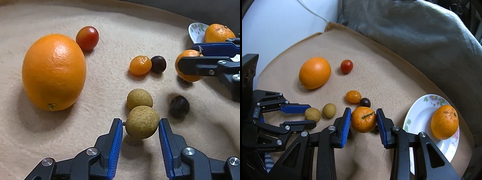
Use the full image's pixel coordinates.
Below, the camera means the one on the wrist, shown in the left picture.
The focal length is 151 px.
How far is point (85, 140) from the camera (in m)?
0.12
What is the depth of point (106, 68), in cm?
17.8
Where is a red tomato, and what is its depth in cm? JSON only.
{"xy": [87, 38], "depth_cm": 17.3}
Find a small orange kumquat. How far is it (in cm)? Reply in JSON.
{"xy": [140, 65], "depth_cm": 17.7}
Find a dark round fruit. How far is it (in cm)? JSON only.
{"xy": [179, 106], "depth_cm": 15.7}
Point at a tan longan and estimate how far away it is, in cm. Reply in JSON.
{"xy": [142, 122], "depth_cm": 11.1}
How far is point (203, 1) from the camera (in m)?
0.29
